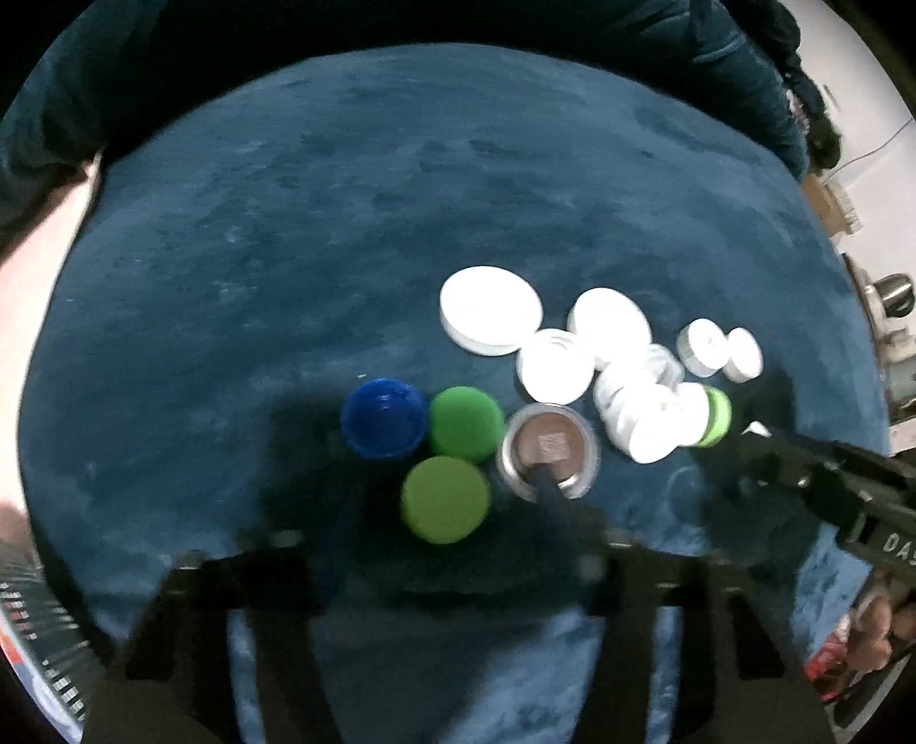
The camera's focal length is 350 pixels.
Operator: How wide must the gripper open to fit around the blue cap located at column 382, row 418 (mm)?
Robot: Around 31 millimeters
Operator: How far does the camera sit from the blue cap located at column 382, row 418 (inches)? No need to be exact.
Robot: Around 5 inches
